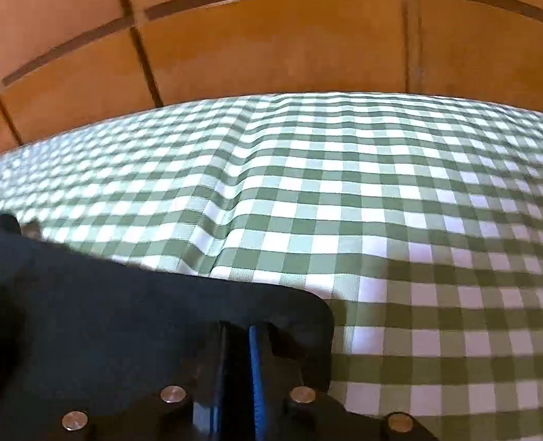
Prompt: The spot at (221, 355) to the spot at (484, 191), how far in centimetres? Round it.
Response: About 23 centimeters, straight-line.

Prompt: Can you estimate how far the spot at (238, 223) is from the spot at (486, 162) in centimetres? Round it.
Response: Straight line: 23 centimeters.

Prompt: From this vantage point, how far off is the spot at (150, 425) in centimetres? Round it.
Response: Somewhere near 6 centimeters.

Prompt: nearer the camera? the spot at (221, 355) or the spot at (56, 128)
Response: Should be the spot at (221, 355).

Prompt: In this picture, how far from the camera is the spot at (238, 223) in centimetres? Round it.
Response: Its depth is about 22 centimeters.

